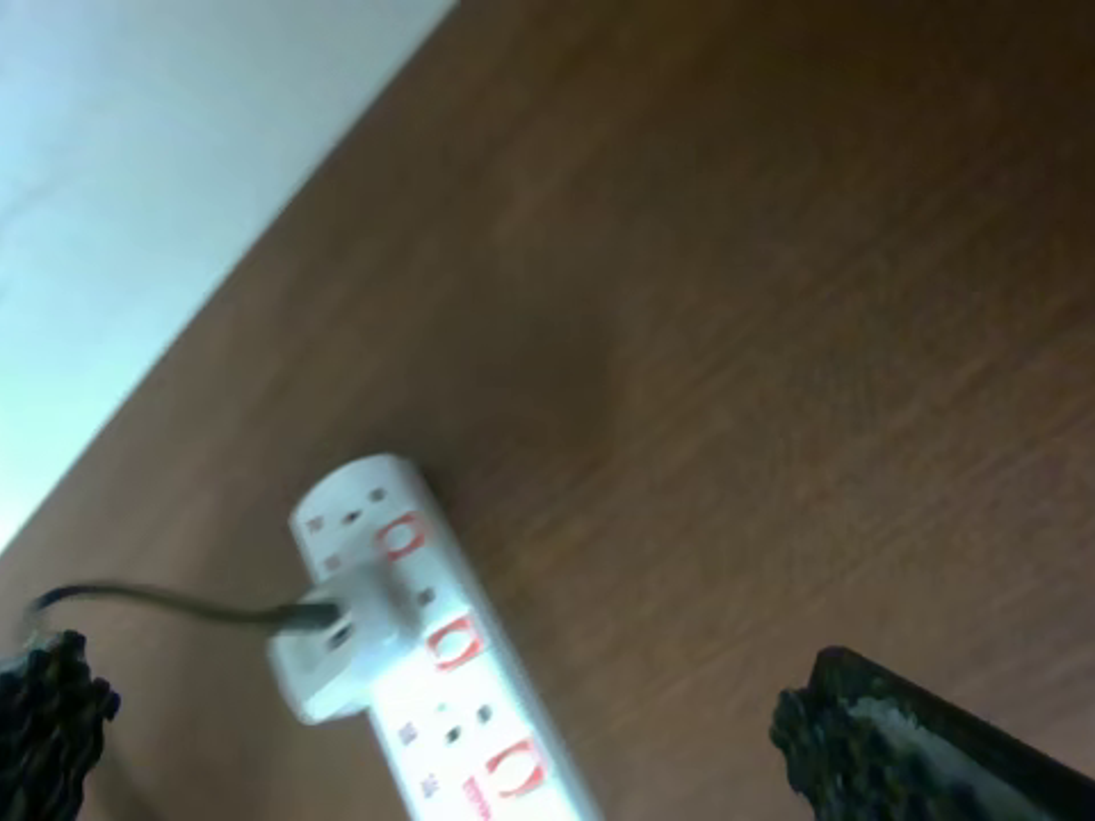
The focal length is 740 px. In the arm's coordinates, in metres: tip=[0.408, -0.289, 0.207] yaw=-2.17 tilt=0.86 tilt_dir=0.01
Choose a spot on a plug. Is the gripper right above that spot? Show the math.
Plug: at (331, 660)
Spot straight below the gripper: (786, 624)
Gap right in the picture: about -0.171 m
Gap up in the picture: about -0.017 m
Picture right, in the arm's axes = (cos(yaw), sin(yaw)) = (cos(-2.17), sin(-2.17)) = (-0.564, -0.826)
Picture up, in the arm's axes = (-sin(yaw), cos(yaw)) = (0.826, -0.564)
Move = gap right * picture right + gap up * picture up = -0.171 * (-0.564, -0.826) + (-0.017) * (0.826, -0.564) = (0.082, 0.151) m
Goal = tip + move = (0.408, -0.289) + (0.082, 0.151) = (0.490, -0.138) m
Length of the move = sqrt(0.082^2 + 0.151^2) = 0.172 m
Lined up (within 0.02 m)? 0.172 >= 0.02, so no
